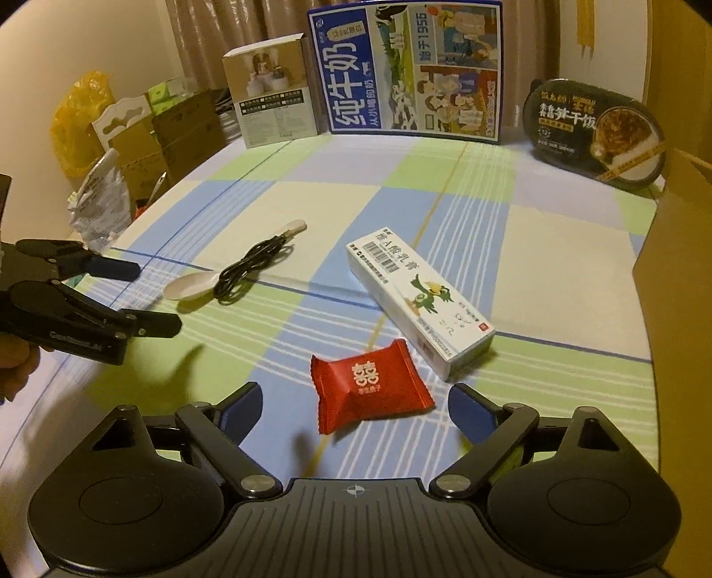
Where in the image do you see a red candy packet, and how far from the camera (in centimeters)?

x=366, y=384, 17.8 centimetres

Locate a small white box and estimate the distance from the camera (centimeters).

x=276, y=98, 44.9 centimetres

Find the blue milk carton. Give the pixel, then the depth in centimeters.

x=411, y=66, 37.0 centimetres

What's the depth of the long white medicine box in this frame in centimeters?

20.4 centimetres

